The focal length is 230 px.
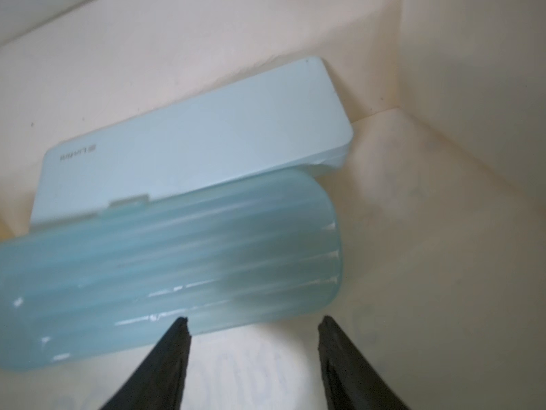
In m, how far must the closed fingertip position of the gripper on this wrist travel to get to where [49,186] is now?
0.16

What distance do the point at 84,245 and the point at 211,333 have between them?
11.3 cm

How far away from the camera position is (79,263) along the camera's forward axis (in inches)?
5.37

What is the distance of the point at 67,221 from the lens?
0.466ft

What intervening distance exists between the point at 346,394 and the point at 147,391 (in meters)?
0.07

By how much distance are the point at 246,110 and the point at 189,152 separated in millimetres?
43

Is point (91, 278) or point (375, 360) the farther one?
point (375, 360)

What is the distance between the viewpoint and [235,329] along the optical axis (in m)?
0.19

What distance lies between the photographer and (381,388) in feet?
0.22

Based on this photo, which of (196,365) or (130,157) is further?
(196,365)

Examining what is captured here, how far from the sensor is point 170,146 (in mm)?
142

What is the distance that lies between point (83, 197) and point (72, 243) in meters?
0.03

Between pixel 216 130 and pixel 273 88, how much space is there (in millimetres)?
43

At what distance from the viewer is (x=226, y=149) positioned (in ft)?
0.45

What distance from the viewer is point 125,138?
0.479ft

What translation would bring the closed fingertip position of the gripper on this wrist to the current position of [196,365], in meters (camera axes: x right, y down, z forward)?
(-0.056, 0.071, 0.087)

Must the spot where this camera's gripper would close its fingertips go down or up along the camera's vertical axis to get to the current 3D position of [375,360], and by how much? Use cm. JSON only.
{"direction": "down", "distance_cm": 6.5}

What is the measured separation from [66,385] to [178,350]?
0.19 meters

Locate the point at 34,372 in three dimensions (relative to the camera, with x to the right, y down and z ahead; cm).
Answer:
(-19.6, 12.9, 17.5)

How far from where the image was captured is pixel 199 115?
0.14 m

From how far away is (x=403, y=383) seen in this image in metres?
0.18

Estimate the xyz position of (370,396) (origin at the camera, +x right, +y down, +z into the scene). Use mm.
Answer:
(28, 51, 69)

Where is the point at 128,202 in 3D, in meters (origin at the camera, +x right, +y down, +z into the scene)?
(-0.093, -0.002, 0.140)

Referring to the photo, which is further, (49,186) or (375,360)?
(375,360)

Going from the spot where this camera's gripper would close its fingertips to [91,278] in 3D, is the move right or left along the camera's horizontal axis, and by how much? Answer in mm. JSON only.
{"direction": "left", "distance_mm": 111}
